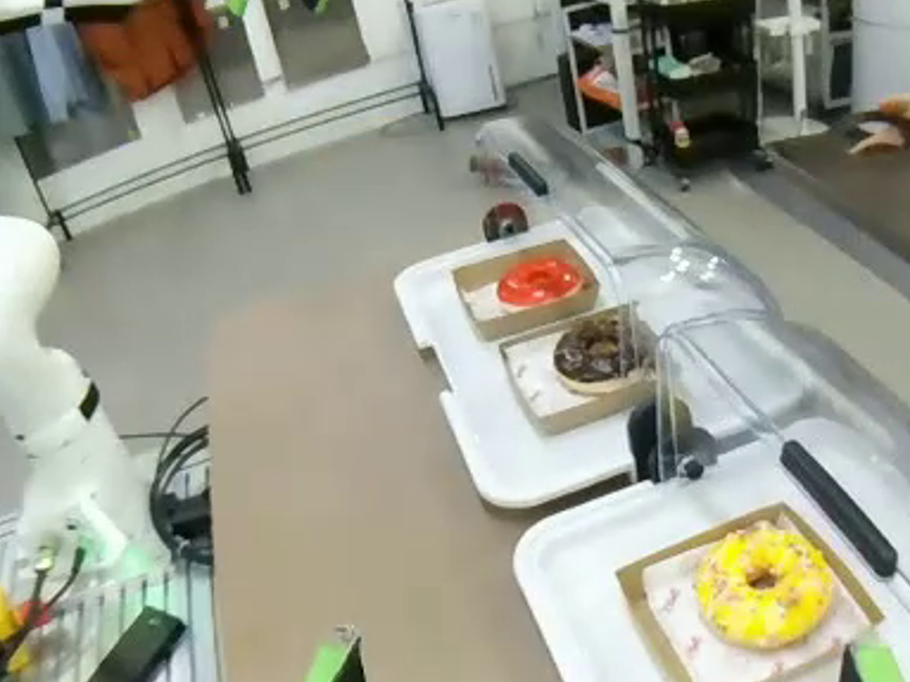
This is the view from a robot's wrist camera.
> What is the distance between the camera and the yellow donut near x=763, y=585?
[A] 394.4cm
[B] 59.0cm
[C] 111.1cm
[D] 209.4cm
B
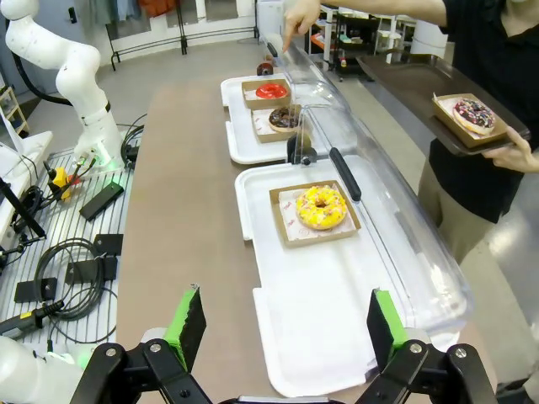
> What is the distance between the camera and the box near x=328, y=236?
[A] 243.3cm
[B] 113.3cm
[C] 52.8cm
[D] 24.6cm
C
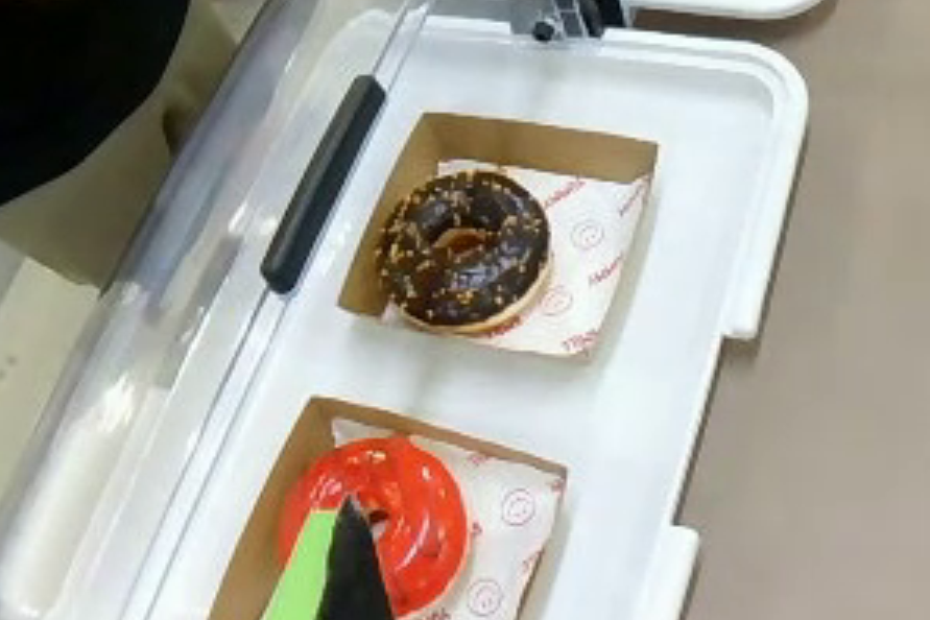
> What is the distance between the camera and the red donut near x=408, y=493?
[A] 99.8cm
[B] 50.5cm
B
